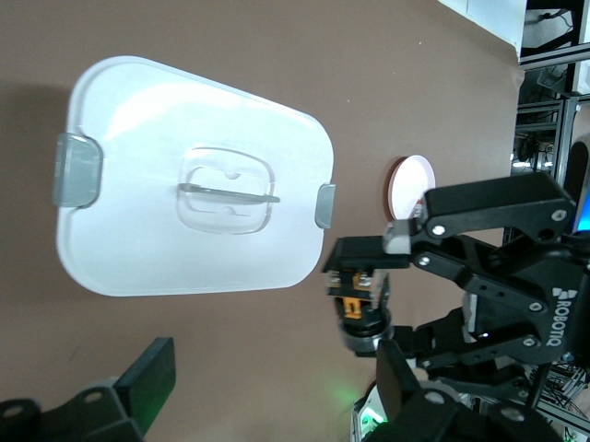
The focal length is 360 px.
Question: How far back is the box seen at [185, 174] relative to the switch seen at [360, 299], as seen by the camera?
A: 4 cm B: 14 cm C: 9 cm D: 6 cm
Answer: C

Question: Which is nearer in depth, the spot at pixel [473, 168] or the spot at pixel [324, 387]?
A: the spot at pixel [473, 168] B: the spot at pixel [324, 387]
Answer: B

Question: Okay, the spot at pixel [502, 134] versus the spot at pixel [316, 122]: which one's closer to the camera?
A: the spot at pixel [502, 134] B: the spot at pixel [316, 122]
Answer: B

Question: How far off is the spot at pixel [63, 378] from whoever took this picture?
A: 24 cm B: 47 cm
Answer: B

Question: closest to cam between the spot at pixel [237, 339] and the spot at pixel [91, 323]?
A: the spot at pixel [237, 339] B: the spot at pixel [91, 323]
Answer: B

